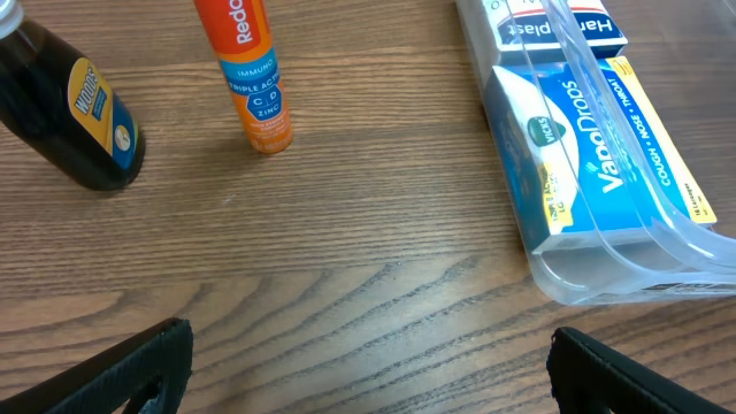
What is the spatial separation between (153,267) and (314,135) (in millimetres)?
117

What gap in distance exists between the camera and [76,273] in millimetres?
190

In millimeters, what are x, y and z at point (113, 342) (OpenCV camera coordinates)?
(-122, 64, 176)

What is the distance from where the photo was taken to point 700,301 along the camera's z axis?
0.635 ft

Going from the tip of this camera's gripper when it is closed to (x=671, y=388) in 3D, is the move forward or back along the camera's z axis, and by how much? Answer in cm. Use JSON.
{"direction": "back", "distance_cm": 3.2}

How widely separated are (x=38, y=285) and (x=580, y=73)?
1.017 ft

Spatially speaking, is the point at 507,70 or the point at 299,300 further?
the point at 507,70

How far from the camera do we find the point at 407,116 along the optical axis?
0.244 meters

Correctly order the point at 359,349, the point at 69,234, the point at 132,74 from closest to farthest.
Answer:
the point at 359,349 → the point at 69,234 → the point at 132,74

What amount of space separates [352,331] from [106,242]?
140 mm

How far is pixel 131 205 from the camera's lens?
0.209m

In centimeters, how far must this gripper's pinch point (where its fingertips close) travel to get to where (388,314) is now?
9.3

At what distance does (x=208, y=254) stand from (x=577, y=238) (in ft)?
0.602

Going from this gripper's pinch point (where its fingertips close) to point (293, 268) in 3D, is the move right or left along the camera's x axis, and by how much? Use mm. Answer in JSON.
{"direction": "left", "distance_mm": 39}

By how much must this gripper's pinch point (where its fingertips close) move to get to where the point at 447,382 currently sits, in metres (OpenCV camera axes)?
(0.037, 0.047, 0.077)

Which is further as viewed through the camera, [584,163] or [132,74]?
[132,74]

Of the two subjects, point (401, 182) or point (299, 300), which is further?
point (401, 182)

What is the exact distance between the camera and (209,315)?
18.3 cm

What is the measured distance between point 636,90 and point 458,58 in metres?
0.115

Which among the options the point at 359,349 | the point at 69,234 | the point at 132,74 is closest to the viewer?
the point at 359,349

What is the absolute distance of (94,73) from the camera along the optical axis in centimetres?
18.2

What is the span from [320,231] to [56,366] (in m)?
0.136

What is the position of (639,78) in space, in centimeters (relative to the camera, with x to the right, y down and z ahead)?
(19.5, -9.4, 26.7)

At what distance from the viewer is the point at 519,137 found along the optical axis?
0.201 meters

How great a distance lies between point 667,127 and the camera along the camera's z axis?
0.810 ft

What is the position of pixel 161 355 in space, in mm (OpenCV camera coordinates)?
(-46, 33, 82)

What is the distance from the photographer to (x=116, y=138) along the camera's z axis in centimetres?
19.5
